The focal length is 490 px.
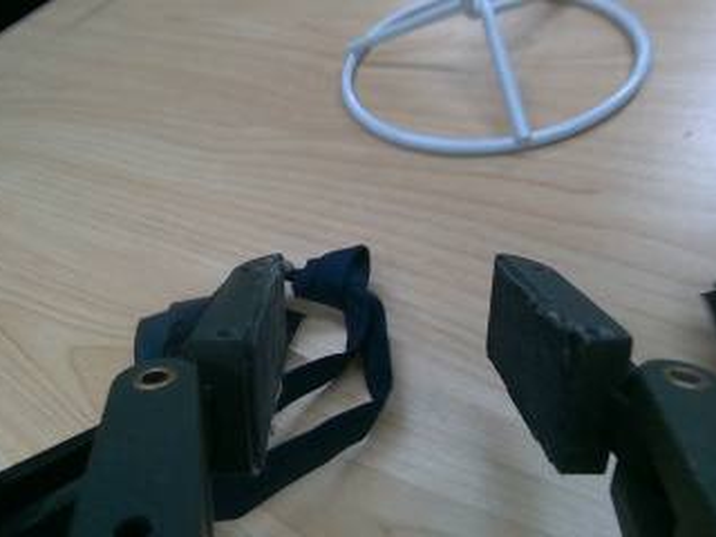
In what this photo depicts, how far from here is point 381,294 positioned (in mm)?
161

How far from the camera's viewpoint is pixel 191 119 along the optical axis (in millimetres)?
251

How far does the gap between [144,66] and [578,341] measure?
1.043 feet

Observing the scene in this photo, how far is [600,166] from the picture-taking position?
176mm

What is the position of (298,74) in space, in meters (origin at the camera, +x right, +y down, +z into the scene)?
(-0.031, -0.102, 0.256)

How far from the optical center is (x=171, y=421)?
0.199 feet

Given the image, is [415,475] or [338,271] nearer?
[415,475]

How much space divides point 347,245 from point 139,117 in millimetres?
163

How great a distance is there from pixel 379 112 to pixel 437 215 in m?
0.070

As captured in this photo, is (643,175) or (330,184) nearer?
(643,175)

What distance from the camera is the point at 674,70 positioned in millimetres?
200

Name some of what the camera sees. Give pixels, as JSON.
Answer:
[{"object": "base ring", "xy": [500, 68]}]

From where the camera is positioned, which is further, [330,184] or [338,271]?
[330,184]

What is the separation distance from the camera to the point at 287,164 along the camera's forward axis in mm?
212

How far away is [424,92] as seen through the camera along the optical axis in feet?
0.733

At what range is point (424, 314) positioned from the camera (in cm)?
15.3

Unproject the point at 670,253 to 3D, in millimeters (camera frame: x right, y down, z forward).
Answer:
(95, -4, 149)

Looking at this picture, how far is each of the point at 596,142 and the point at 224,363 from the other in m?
0.169
